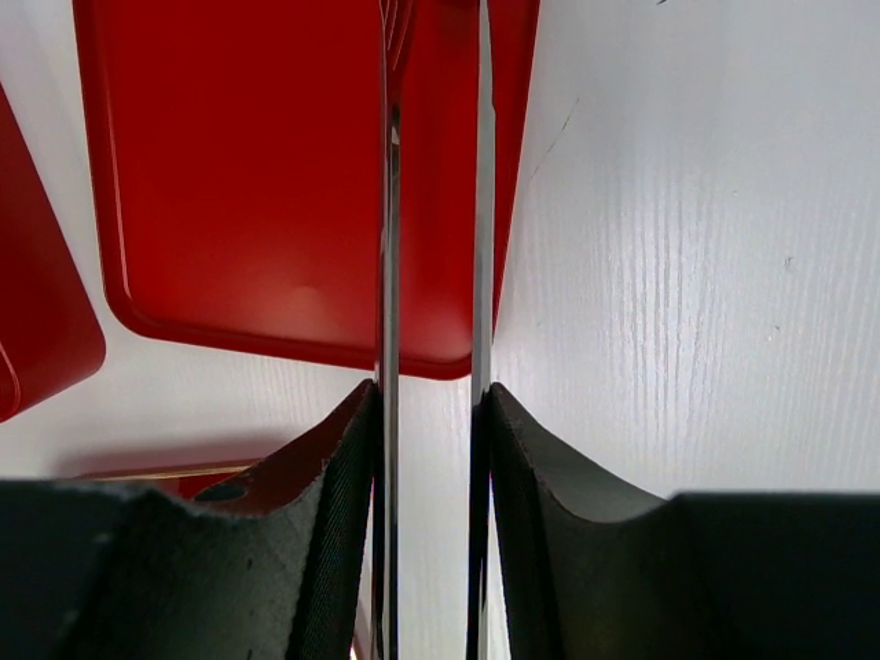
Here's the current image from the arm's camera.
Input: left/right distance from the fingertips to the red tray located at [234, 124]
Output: left 8.8 centimetres
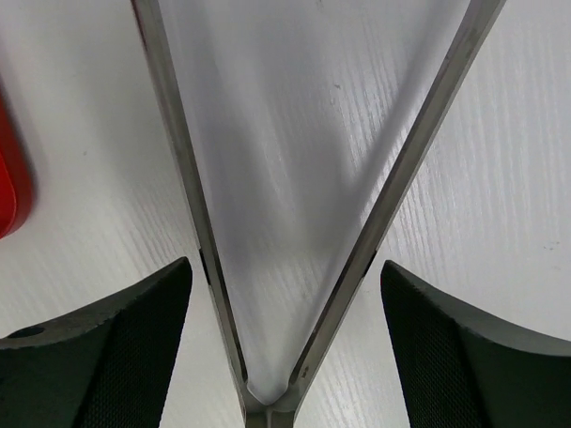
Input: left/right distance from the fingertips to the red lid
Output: left 11.1 centimetres
